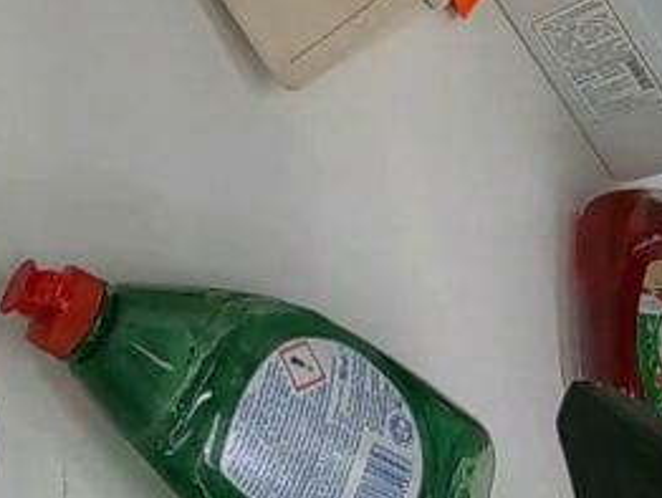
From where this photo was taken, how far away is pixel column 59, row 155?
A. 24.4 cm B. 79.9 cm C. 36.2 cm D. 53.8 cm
C
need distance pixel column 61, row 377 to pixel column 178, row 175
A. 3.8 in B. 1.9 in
A
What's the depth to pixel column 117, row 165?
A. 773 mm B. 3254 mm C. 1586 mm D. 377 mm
D
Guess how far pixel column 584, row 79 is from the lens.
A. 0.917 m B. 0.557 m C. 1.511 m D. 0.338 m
B
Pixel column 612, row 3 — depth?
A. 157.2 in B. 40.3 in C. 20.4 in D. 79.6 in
C
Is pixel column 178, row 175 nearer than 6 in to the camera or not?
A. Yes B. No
B
